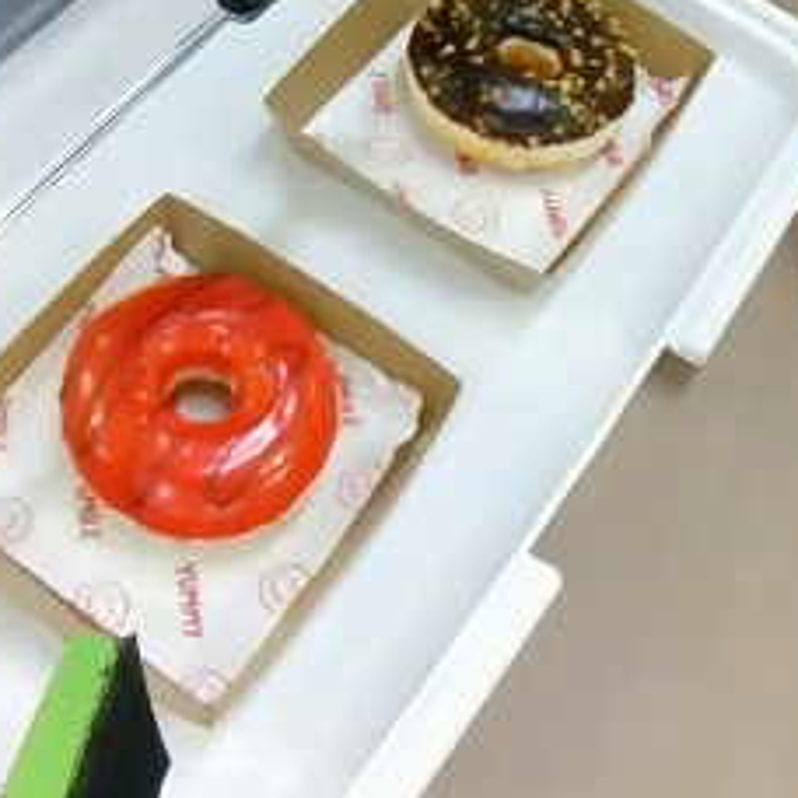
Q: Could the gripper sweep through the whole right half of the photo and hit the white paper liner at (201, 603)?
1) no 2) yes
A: 1
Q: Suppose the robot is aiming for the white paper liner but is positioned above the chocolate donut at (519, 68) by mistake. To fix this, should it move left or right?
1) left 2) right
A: 1
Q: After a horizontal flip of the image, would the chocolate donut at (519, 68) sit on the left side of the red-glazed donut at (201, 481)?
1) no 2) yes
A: 2
